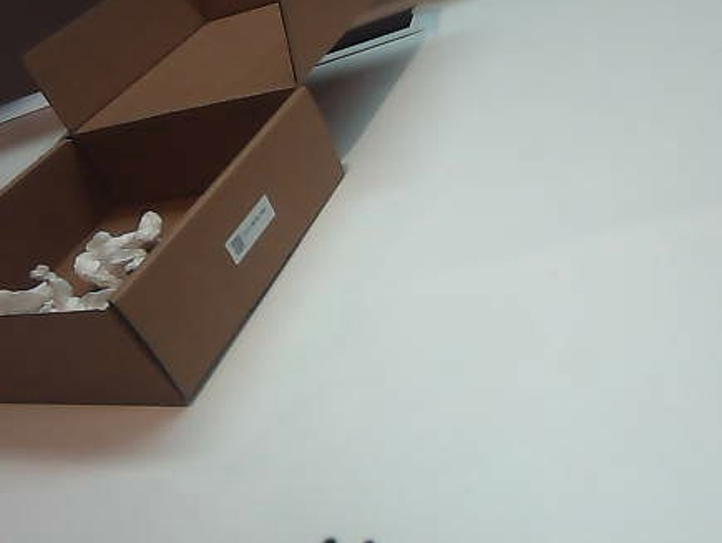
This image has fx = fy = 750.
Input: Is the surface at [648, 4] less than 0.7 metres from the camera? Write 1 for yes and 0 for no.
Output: 1
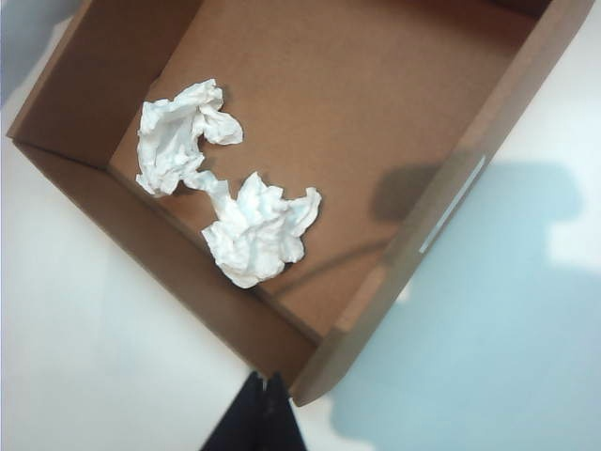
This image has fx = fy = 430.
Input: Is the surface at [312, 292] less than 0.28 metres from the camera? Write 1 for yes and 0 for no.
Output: 1
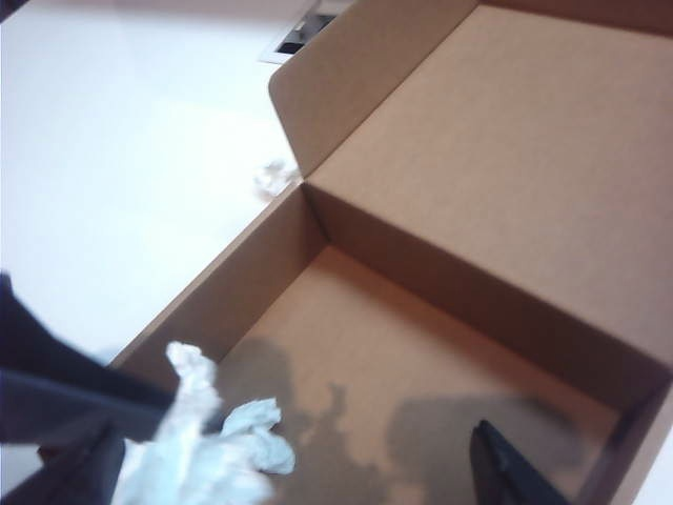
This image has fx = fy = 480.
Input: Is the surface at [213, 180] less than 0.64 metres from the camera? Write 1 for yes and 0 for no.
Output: 1
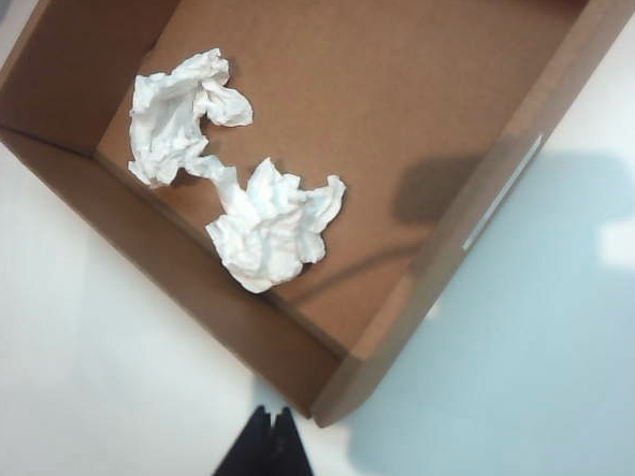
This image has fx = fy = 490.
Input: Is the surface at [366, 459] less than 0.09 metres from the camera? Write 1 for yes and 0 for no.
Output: 0
